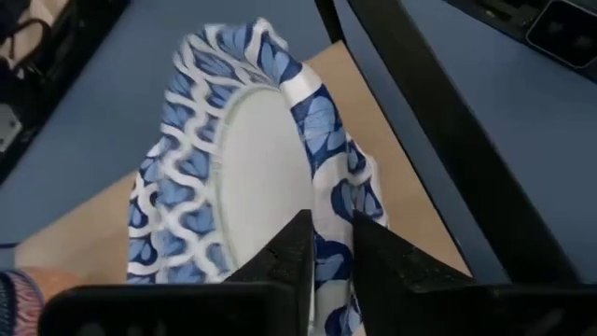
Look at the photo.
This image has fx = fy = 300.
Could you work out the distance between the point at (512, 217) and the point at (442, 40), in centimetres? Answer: I get 14.1 cm.
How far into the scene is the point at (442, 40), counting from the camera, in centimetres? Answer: Maybe 23.5 cm.
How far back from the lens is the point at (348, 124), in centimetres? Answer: 20.8 cm or so.
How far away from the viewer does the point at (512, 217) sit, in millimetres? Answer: About 200 mm from the camera.
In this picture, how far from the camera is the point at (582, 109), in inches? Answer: 7.8 in or so.
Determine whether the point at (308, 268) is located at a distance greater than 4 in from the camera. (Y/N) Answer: N
